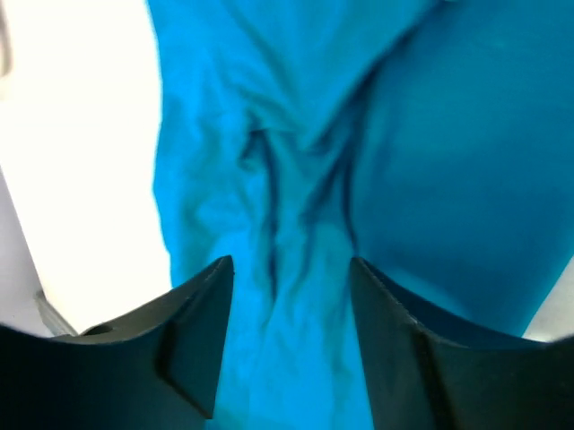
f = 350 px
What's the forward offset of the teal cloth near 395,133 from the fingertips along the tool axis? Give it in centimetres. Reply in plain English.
Measured along the approach axis, the fingertips are short of the teal cloth near 395,133 by 2.9 centimetres.

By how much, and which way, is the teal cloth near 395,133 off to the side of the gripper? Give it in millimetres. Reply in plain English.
Laterally, the teal cloth near 395,133 lies away from the gripper tips by 40 millimetres right.

